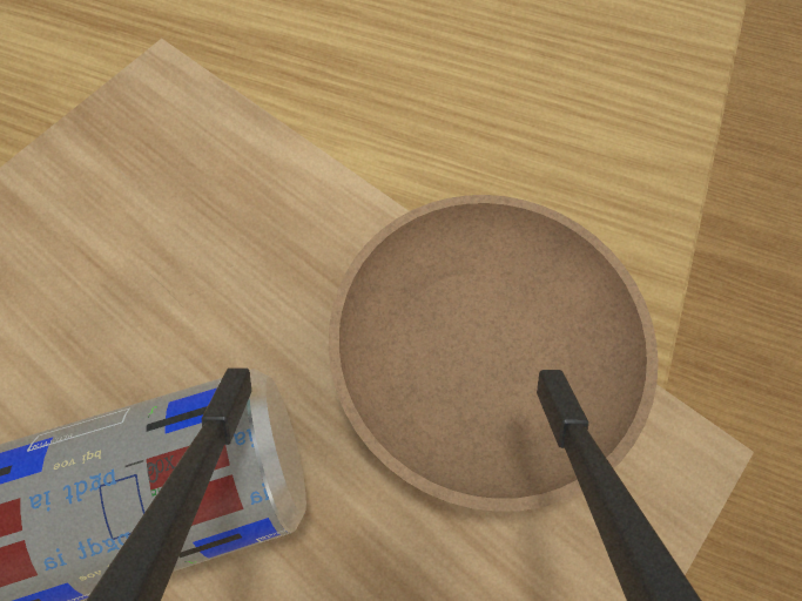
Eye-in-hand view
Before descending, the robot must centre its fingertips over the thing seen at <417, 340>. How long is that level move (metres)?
0.039 metres
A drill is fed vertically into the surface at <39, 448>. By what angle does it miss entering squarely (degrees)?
39 degrees
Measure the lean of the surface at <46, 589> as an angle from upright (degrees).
37 degrees
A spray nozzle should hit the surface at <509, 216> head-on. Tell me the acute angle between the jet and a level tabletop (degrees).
9 degrees
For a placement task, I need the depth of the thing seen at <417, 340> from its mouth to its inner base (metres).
0.029 metres
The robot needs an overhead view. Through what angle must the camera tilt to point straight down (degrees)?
20 degrees
